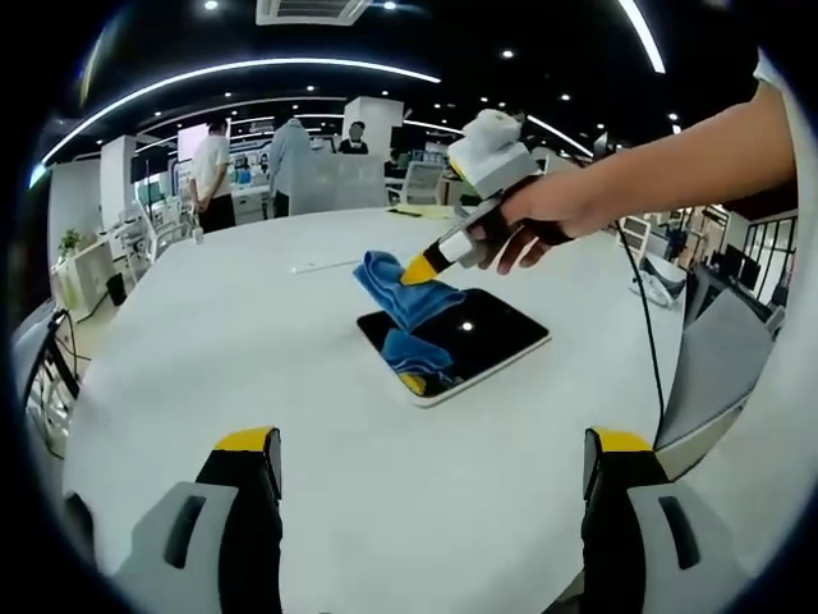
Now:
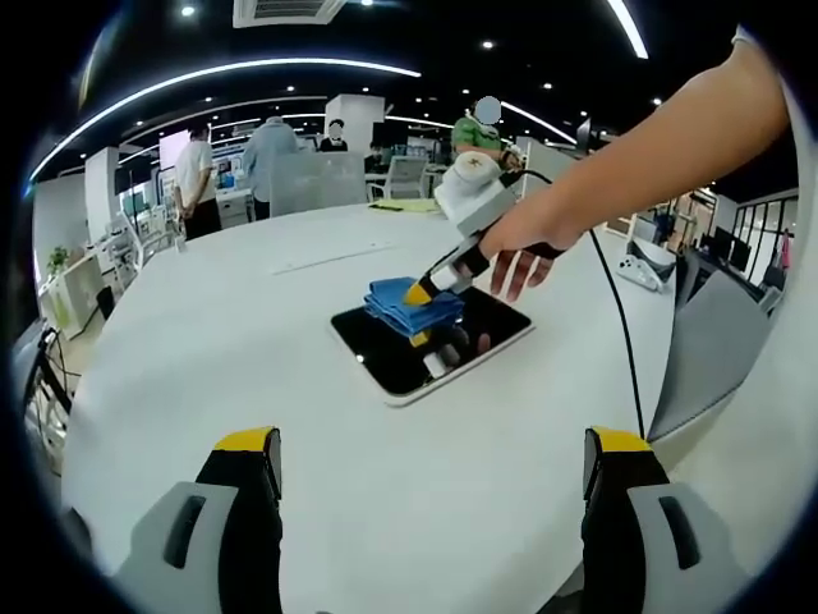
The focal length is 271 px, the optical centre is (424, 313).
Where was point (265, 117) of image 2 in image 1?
[283, 115]
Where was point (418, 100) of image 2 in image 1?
[437, 106]
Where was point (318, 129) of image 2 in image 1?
[336, 130]
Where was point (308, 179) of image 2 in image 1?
[327, 180]
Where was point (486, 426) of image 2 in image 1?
[499, 432]
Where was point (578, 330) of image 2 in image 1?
[590, 343]
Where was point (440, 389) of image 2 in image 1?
[456, 396]
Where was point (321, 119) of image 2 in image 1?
[339, 120]
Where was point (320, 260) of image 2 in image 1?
[338, 261]
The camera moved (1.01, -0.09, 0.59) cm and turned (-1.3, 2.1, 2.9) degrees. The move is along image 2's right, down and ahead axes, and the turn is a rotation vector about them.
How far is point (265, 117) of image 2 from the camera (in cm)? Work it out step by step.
Match in image 1: (283, 115)
Lens distortion: too large to triangulate
Depth by eye ≈ 416.0 cm
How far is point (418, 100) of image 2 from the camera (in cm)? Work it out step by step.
Match in image 1: (437, 106)
Lens distortion: too large to triangulate
Depth by eye ≈ 488.4 cm
